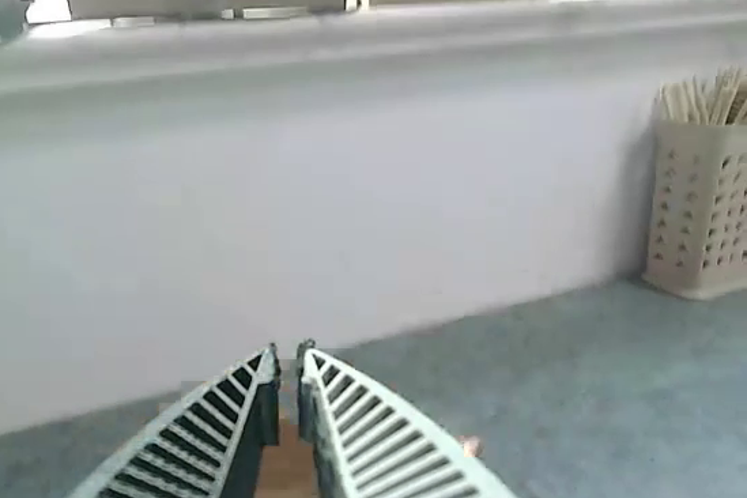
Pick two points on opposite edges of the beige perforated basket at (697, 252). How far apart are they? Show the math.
Physical size ≈ 16.1 cm
Edge pixels: (694, 298), (704, 126)
Size in the image = √((704 - 694)² + (298 - 126)²) = 172 px
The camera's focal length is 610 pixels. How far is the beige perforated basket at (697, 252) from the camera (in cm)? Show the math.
Depth = focal length · physical size / size in the image = 610 · 16.1 / 172 = 57.1 cm
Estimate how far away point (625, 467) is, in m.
0.394
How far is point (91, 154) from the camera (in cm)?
42.2
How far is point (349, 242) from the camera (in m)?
0.518
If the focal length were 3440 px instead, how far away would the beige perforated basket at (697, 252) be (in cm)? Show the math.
Depth = focal length · physical size / size in the image = 3440 · 16.1 / 172 = 322.0 cm
